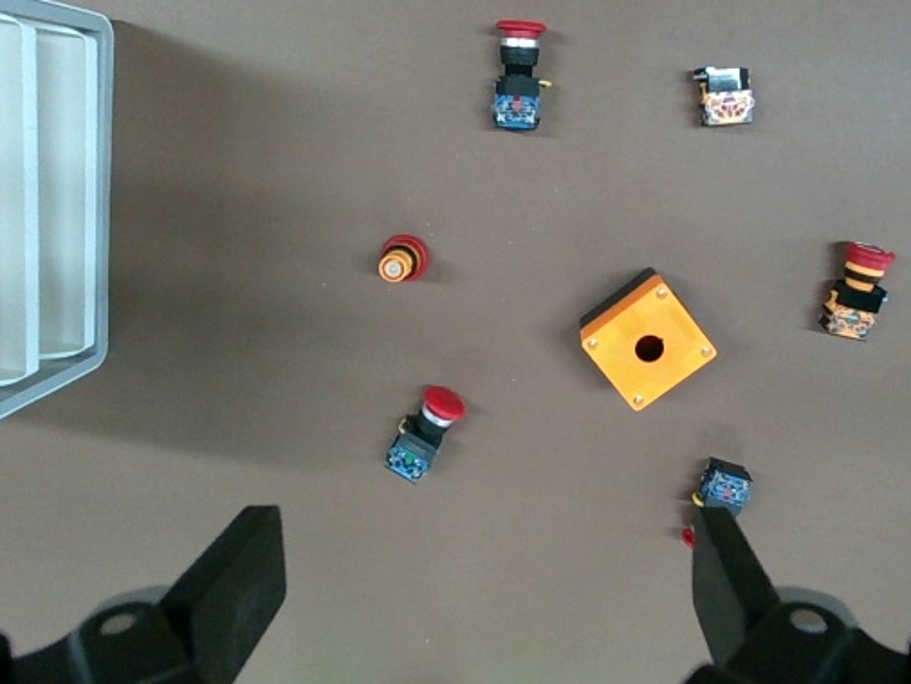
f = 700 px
(1) Measured only along the gripper's pointing direction, how far away from the fingertips is the orange box near (648, 338) (cm)? Round it.
Solution: 37cm
(2) In order to align with the orange box near (648, 338), should the arm translate left or right?
Solution: Right
